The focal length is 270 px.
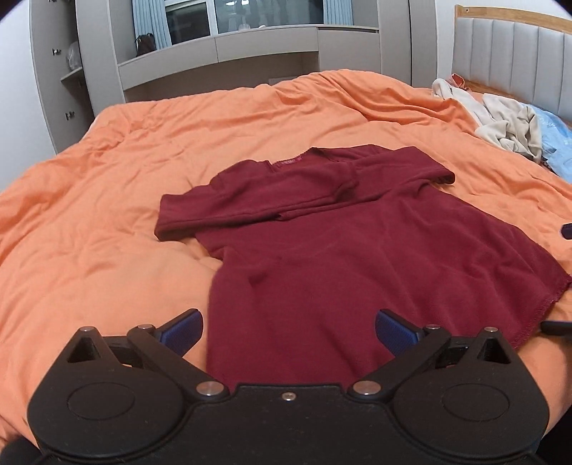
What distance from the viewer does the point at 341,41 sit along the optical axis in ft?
4.712

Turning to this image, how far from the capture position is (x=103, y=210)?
0.472 m

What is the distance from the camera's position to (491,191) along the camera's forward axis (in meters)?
0.448

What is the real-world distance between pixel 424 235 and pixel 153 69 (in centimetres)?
191.3

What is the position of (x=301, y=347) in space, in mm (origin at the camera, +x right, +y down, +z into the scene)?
(8, 65, 167)

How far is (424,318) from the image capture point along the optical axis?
181 millimetres

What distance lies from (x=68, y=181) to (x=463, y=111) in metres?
1.332

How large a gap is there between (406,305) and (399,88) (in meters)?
0.931

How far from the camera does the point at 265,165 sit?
1.652 ft

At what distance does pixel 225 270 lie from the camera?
0.203 metres

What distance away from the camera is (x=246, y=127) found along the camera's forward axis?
0.774 metres

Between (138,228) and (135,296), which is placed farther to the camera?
(138,228)

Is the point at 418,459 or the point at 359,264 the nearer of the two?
the point at 418,459

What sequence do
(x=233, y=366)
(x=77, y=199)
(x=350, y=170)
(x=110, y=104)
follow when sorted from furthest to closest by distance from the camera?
(x=110, y=104)
(x=77, y=199)
(x=350, y=170)
(x=233, y=366)

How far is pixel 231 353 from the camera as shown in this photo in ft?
0.512

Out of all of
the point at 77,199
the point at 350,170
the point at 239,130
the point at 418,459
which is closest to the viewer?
the point at 418,459

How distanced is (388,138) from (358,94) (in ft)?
1.049

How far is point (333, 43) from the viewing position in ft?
4.736

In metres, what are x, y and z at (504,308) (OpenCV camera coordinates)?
(0.165, 0.047, 0.153)

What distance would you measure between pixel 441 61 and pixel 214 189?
223.7 centimetres

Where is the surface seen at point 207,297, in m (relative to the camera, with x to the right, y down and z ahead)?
(-0.065, 0.040, 0.203)

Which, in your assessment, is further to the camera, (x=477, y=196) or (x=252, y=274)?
(x=477, y=196)

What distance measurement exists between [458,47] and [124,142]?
1.882 m
